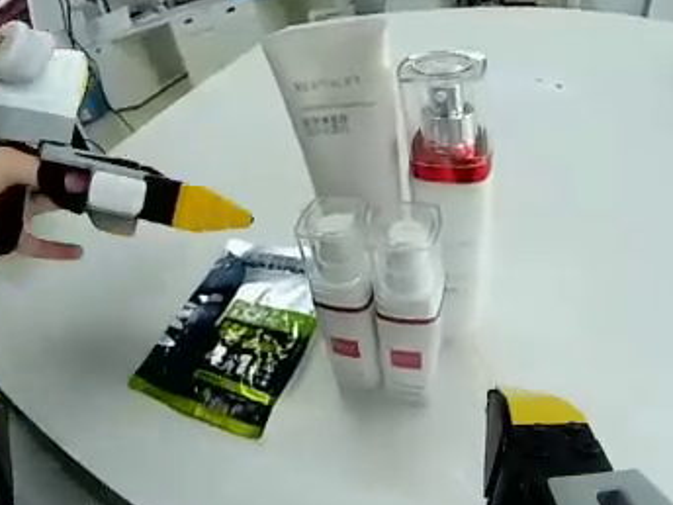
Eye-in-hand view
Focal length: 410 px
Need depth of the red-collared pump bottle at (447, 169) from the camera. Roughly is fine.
7 in
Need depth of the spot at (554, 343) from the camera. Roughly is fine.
9 in
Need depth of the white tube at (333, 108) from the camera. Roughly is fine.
7 in
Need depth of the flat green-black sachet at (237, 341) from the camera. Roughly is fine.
11 in
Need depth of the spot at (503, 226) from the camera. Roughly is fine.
13 in
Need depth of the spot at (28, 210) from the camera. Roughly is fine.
9 in
